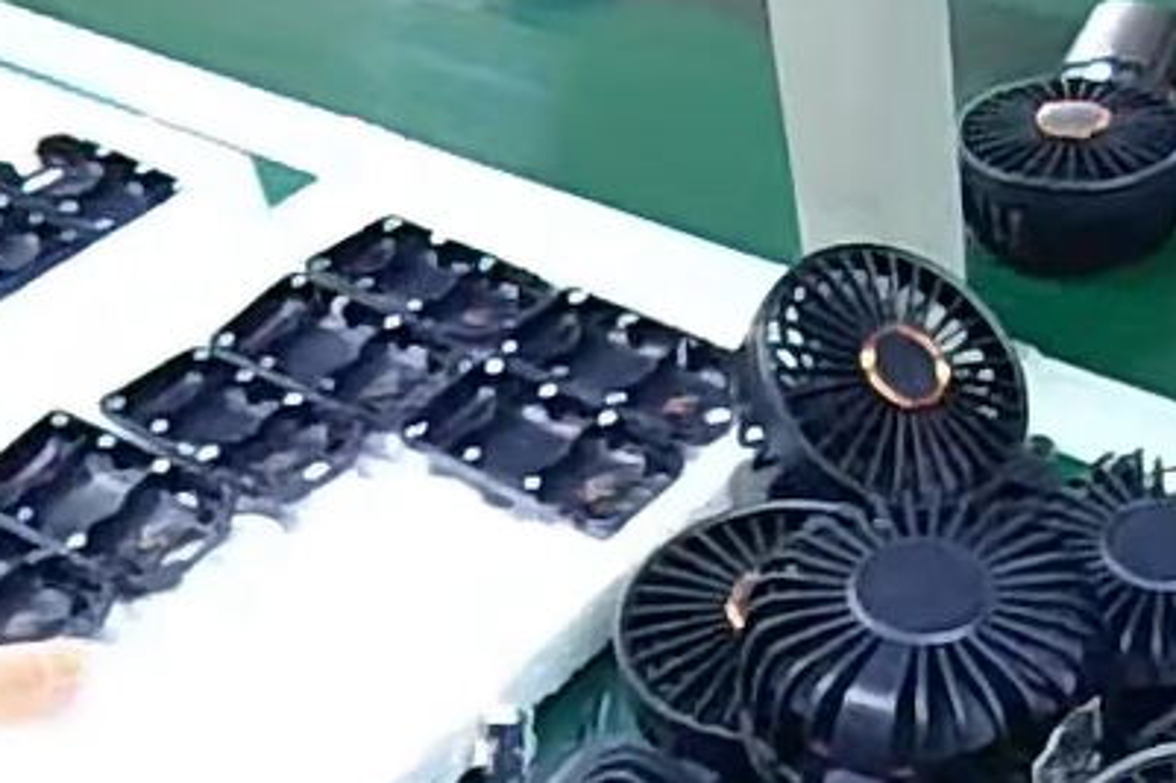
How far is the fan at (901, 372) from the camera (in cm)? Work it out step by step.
Opposite edges: (739, 370), (1024, 370)
Physical size ≈ 8.3 cm
Size in the image = 1024 − 739 = 285 px
Focal length ≈ 1690 px
Depth = focal length × physical size / size in the image = 1690 × 8.3 / 285 = 49.2 cm
